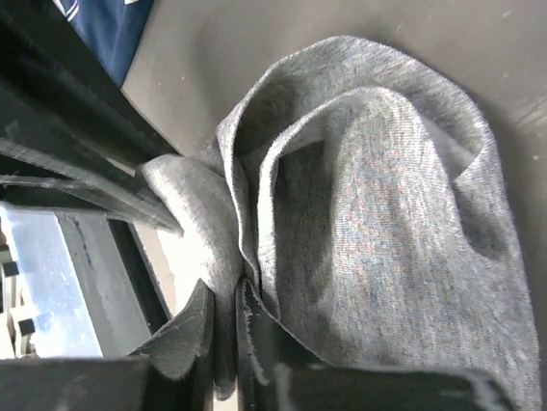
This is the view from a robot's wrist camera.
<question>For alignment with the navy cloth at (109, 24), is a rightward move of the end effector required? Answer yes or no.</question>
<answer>no</answer>
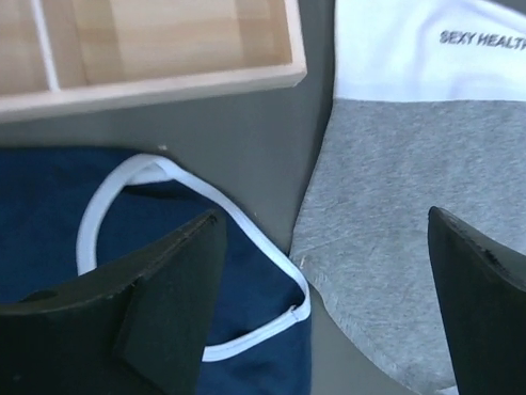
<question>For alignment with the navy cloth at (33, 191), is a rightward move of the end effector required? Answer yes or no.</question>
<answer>no</answer>
